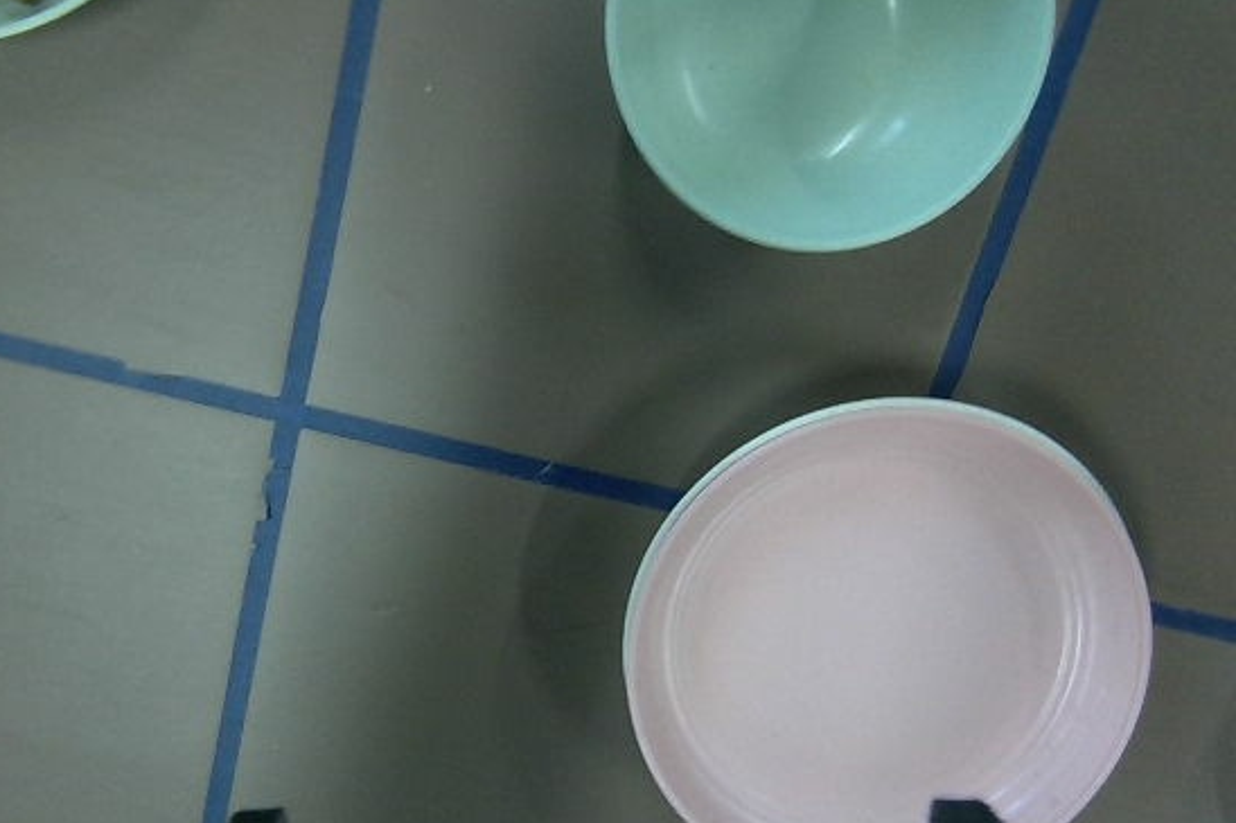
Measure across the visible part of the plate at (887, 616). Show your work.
Physical span ≈ 20.1 cm
Edges: (642, 745), (1130, 544)
Span in the image = sqrt((1130 - 642)^2 + (745 - 544)^2) = 528 px
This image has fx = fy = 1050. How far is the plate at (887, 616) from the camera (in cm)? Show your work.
Depth = focal length * physical span / span in the image = 1050 * 20.1 / 528 = 40.0 cm
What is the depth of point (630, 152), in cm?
38.0
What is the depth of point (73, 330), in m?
0.396
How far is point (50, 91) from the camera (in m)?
0.373
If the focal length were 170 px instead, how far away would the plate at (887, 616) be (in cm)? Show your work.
Depth = focal length * physical span / span in the image = 170 * 20.1 / 528 = 6.5 cm
